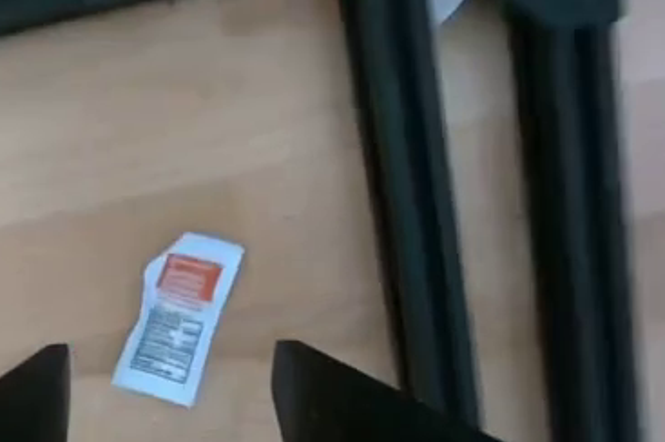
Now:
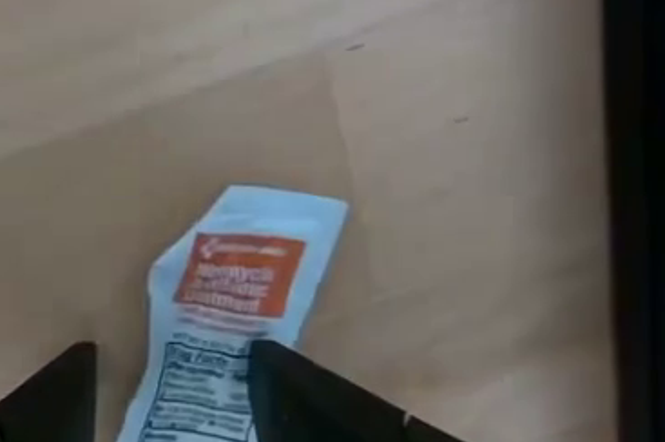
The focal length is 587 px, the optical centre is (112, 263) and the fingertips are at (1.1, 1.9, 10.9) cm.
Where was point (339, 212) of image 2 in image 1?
[240, 252]
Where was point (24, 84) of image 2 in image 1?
[94, 178]
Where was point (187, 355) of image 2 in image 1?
[161, 316]
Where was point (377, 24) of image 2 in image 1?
[258, 168]
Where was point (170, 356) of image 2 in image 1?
[152, 316]
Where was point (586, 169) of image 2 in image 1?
[364, 246]
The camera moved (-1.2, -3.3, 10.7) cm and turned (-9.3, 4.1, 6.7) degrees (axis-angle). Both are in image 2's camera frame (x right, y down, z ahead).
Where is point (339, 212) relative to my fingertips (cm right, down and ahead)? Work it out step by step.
In image 1: (240, 252)
Lens distortion: small
With the camera's turn undone = (240, 252) rotated by (9.3, -4.1, -6.7) degrees = (191, 144)
Disparity in x = 191 - 339 = -148 px
Pixels from centre = 191 - 112 = 79 px
Depth = (focal length · move right - pixels from centre · move ahead) / disparity = (587 · (-1.2) - 79 · 10.7) / (-148) = (-704.4 - 845.3) / (-148) = -1549.7 / (-148) = 10.5 cm
Right of the camera = (x - centre x) · depth / focal length = (339 - 112) · 10.5 / 587 = 4.1 cm
Down from the camera = (y - centre y) · depth / focal length = (212 - 263) · 10.5 / 587 = -0.9 cm
From the fingertips = (right, down, depth) - fingertips = (4.1, -0.9, 10.5) - (1.1, 1.9, 10.9) = (3.0, -2.8, -0.4) cm
Is that point where the fingertips would close? no
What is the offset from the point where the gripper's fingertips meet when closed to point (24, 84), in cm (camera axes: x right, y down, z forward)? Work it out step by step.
In image 1: (94, 178)
Lens distortion: small, but the point shifts too little to triangulate reliably
Depth ≈ 9.2 cm
Right of the camera = (x - centre x) · depth / focal length = (24 - 112) · 9.2 / 587 = -1.4 cm
Down from the camera = (y - centre y) · depth / focal length = (84 - 263) · 9.2 / 587 = -2.8 cm
From the fingertips = (right, down, depth) - fingertips = (-1.4, -2.8, 9.2) - (1.1, 1.9, 10.9) = (-2.5, -4.7, -1.7) cm
Is that point where the fingertips would close? no
